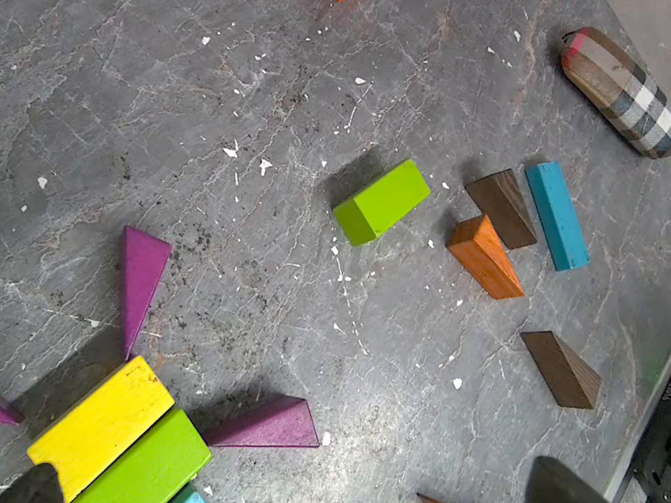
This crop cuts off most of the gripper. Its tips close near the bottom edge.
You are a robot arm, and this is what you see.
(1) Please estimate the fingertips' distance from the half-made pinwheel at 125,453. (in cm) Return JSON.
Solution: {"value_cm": 15.4}
